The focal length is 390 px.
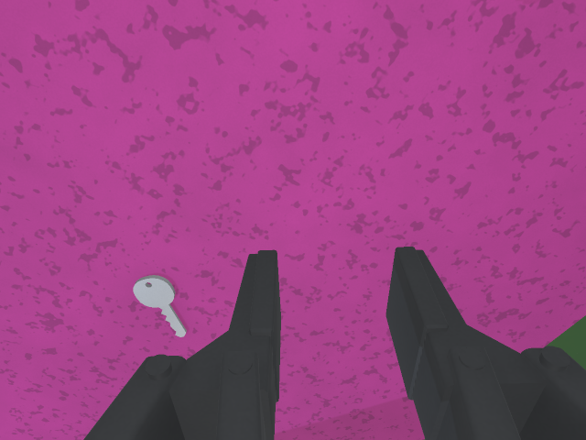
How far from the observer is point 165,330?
0.267 m

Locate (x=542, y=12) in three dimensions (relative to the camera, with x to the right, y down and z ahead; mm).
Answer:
(108, -90, 170)

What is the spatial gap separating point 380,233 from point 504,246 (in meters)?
0.078

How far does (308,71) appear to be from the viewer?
7.07 inches

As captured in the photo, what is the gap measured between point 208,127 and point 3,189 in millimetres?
115

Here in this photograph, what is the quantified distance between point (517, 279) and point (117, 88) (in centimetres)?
25.6

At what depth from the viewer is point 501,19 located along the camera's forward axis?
17.1cm

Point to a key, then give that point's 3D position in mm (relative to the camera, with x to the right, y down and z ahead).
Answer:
(159, 298), at (-84, 49, 247)

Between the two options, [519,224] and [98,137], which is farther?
[519,224]

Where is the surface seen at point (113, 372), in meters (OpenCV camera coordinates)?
(-0.132, 0.112, 0.289)

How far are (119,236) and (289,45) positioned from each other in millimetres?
141

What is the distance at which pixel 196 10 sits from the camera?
16.5 centimetres

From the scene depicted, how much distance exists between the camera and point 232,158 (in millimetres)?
201

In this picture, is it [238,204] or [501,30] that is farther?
[238,204]

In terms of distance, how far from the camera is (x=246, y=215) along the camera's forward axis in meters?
0.220

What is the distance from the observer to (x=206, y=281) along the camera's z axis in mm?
245

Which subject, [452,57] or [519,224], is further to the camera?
[519,224]

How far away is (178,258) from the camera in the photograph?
0.235 metres
